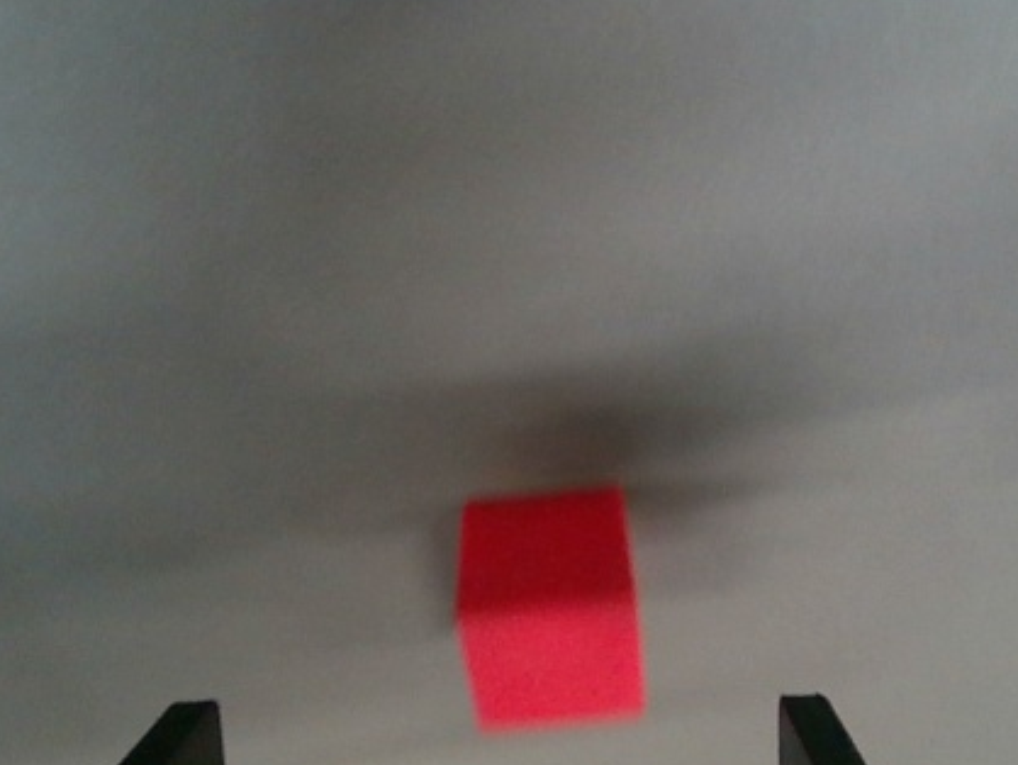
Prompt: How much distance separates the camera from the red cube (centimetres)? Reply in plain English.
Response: The estimated depth of the red cube from the camera is 17.0 centimeters.

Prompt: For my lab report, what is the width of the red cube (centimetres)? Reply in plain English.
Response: Width-wise, the red cube comes in at 3.3 centimeters.

